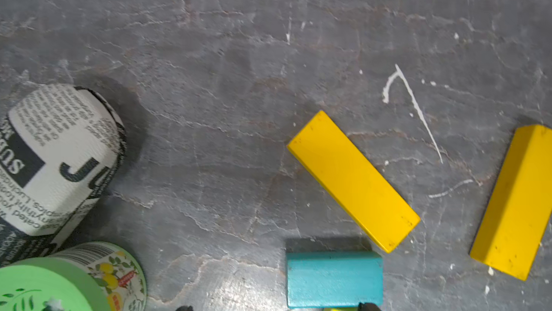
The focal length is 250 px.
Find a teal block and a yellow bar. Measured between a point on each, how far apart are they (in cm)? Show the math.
Teal block: at (330, 279), depth ≈ 15.8 cm
Yellow bar: at (525, 193), depth ≈ 16.1 cm
Gap in the image plane ≈ 13.5 cm
Depth gap = 16.1 − 15.8 = 0.3 cm
Total distance = √(gap in the image plane² + depth gap²) = √(13.5² + 0.3²) = 13.5 cm
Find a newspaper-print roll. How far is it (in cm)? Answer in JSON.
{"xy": [15, 195], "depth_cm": 12.5}
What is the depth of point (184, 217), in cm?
16.7
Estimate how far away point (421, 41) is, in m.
0.173
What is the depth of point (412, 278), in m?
0.174
